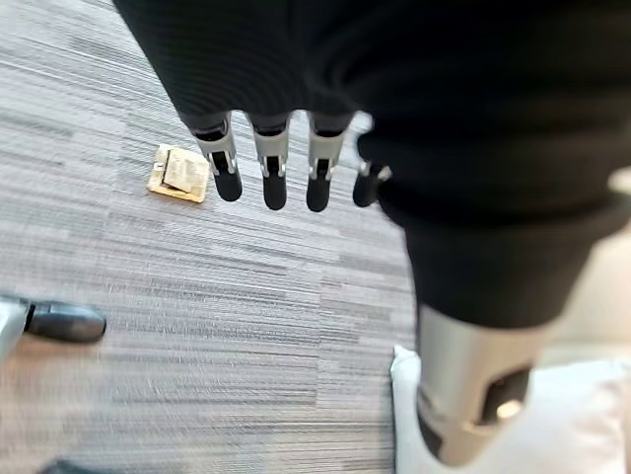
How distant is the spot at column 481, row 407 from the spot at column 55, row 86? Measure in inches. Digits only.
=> 30.1
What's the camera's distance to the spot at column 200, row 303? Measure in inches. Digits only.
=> 22.7
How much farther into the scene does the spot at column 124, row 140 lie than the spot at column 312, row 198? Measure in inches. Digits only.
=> 14.9
